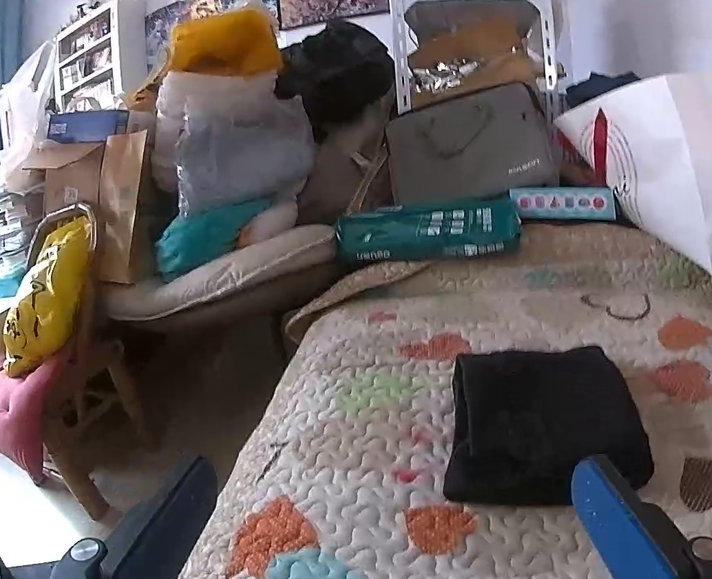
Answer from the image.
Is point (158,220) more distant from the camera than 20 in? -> yes
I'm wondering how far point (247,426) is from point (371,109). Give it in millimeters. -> approximately 955 mm
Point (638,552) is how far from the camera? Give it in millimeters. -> approximately 61 mm
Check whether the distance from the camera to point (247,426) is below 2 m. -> yes
